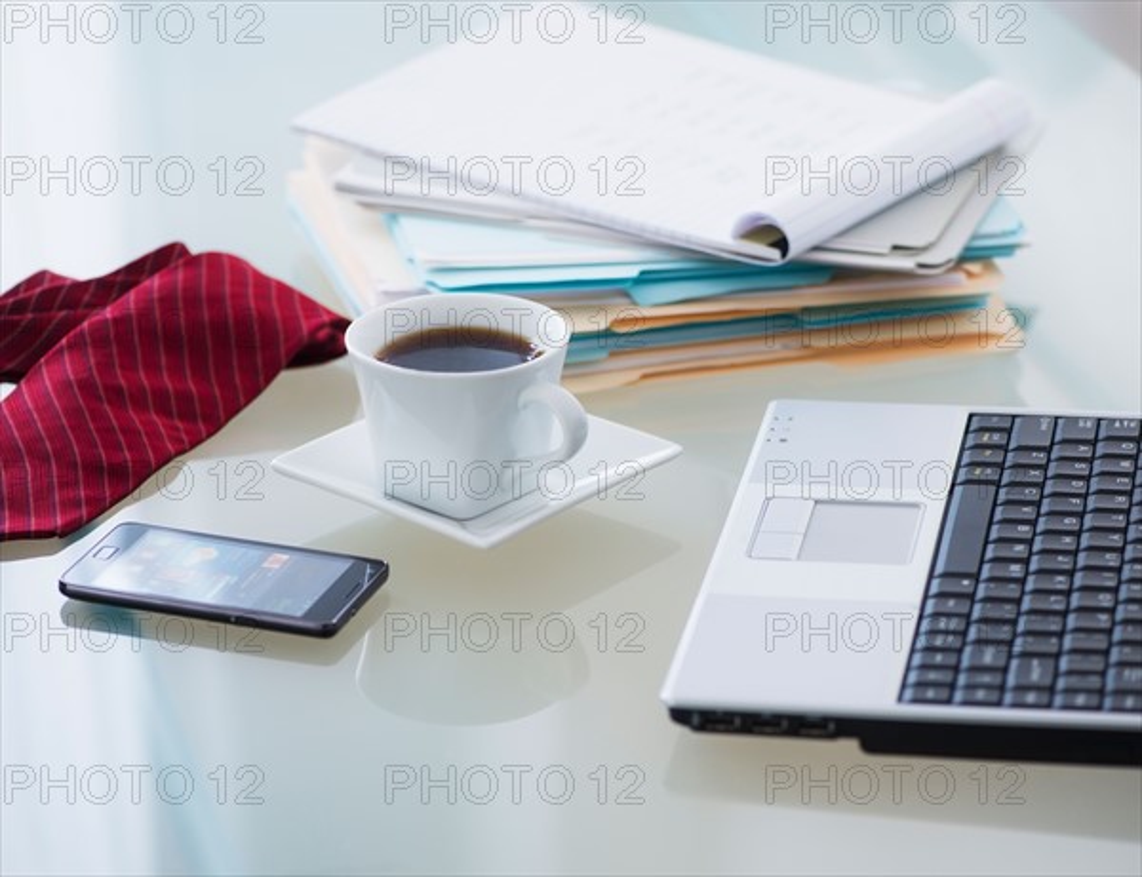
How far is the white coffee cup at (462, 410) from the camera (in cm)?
152.5
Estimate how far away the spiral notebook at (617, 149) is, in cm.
181.0
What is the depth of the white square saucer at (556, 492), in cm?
156.0
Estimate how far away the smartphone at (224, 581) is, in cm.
149.7
